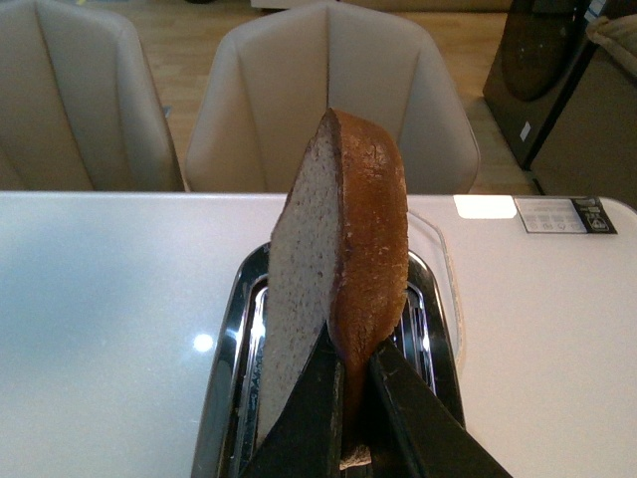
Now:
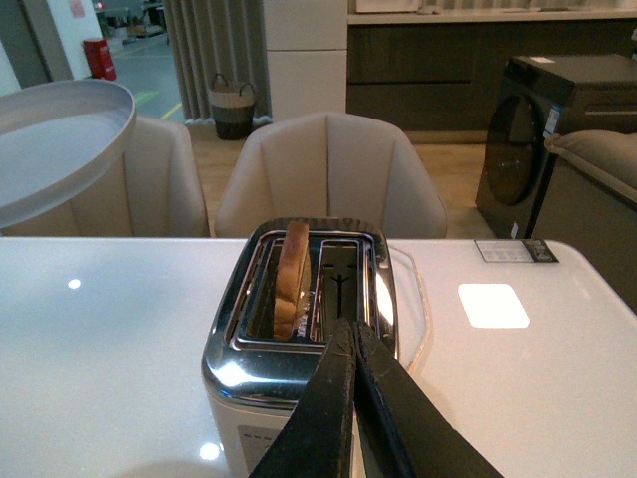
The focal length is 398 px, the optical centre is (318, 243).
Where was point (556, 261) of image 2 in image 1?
[614, 232]
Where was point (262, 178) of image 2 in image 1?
[243, 104]
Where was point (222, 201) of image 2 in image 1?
[192, 139]
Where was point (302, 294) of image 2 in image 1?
hidden
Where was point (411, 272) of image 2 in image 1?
[439, 251]
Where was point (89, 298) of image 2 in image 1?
[29, 295]
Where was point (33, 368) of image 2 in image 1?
out of view
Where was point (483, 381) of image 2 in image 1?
[530, 419]
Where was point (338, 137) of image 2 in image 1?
[344, 43]
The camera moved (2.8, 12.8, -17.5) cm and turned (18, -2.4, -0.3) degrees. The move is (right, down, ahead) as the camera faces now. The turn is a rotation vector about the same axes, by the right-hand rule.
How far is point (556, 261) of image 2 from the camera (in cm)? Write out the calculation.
In image 1: (614, 232)
Lens distortion: small
Without the rotation = (614, 232) rotated by (-18, 2.4, 0.3) degrees = (654, 364)
Disparity in y = 364 - 261 = 103 px
Pixels from centre = 364 - 243 = 121 px
Depth = (focal length × move down - pixels from centre × move ahead) / disparity = (398 × 12.8 - 121 × (-17.5)) / 103 = (5094.4 - (-2117.5)) / 103 = 7211.9 / 103 = 70.0 cm
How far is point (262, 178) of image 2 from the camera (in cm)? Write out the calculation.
In image 1: (243, 104)
Lens distortion: small
Without the rotation = (243, 104) rotated by (-18, 2.4, 0.3) degrees = (264, 234)
Disparity in y = 234 - 178 = 56 px
Pixels from centre = 234 - 243 = -9 px
Depth = (focal length × move down - pixels from centre × move ahead) / disparity = (398 × 12.8 - (-9) × (-17.5)) / 56 = (5094.4 - 157.5) / 56 = 4936.9 / 56 = 88.2 cm
